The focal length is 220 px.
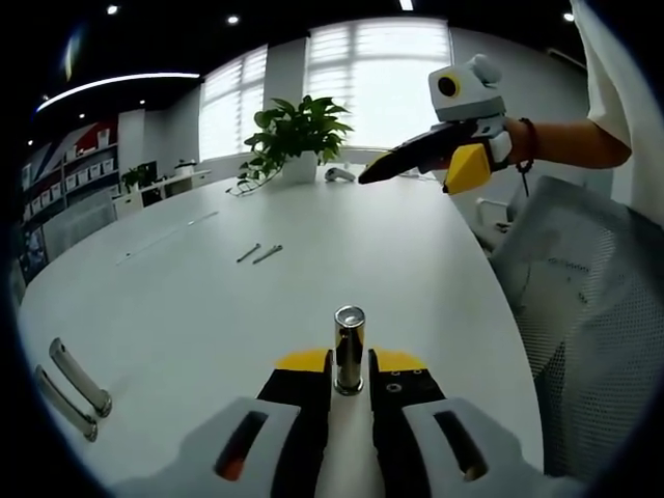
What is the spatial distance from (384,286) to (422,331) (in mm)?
68

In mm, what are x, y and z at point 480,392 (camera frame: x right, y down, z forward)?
(90, 94, 105)

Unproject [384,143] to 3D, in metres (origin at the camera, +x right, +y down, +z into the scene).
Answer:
(0.399, -1.186, 2.149)

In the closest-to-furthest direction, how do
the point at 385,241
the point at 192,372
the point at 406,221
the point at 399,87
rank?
the point at 192,372
the point at 385,241
the point at 406,221
the point at 399,87

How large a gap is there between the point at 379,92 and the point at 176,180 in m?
2.794

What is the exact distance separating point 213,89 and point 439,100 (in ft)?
14.181

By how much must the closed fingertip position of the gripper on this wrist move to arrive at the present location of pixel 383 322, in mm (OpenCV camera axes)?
(26, -1, 59)

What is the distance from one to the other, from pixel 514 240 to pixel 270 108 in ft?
10.096

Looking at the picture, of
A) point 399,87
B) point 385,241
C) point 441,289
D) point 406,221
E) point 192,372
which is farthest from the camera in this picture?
point 399,87

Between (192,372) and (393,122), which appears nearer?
(192,372)

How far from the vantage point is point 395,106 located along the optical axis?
1.927m

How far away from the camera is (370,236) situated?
13.45 inches

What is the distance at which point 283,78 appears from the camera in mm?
2079

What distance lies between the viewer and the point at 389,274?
0.241 metres

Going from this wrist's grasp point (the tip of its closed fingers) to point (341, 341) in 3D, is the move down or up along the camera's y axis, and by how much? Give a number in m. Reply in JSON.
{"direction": "up", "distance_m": 0.017}

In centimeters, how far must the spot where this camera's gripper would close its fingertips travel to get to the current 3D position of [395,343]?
5.1

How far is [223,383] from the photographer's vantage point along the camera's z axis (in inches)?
4.34

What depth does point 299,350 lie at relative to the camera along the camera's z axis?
14.6 cm

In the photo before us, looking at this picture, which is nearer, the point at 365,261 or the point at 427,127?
the point at 365,261

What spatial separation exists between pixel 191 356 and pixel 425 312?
20.2cm

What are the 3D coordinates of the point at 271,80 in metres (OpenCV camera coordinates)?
(-1.022, -2.313, 2.129)

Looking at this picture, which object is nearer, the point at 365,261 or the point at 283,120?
the point at 365,261

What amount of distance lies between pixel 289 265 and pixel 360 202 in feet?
1.077

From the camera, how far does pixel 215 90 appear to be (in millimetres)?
2488

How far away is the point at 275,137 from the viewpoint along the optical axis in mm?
674

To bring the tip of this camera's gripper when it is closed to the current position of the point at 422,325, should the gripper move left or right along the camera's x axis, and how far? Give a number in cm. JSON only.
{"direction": "right", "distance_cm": 6.0}

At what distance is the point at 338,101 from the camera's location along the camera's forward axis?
6.824 ft
